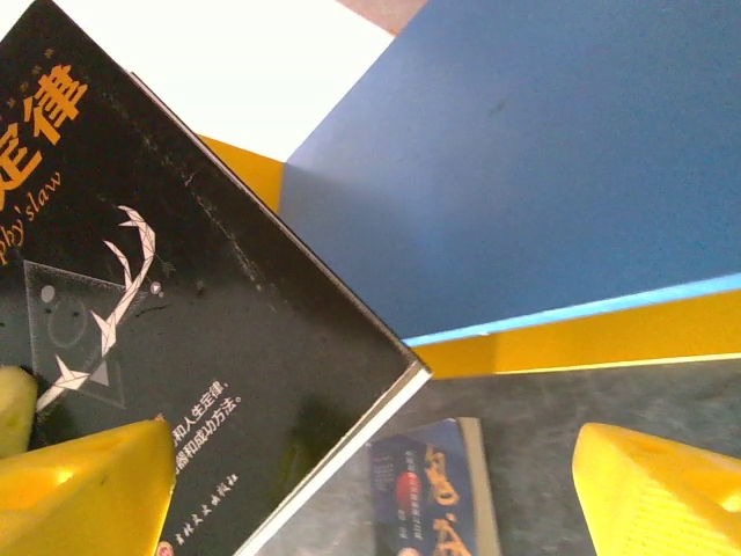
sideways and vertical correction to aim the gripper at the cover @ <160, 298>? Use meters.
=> left 0.065 m, up 0.006 m
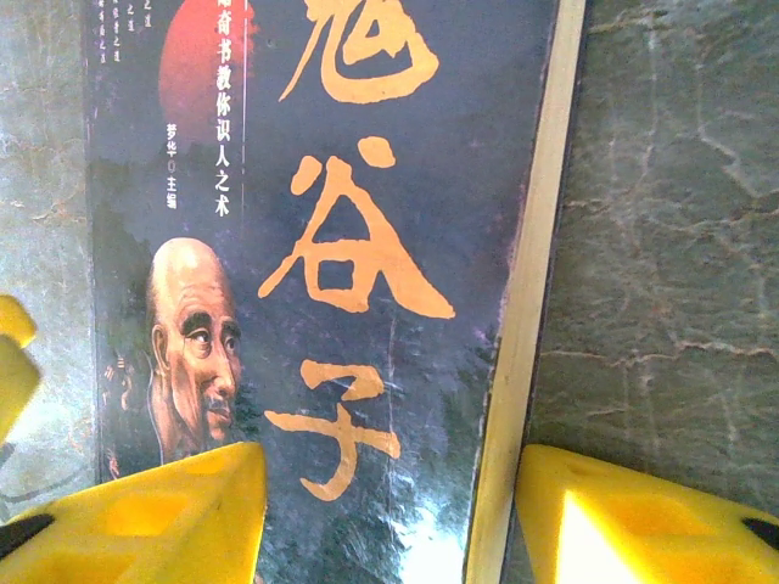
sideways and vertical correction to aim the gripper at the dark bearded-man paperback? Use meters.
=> left 0.018 m, up 0.052 m
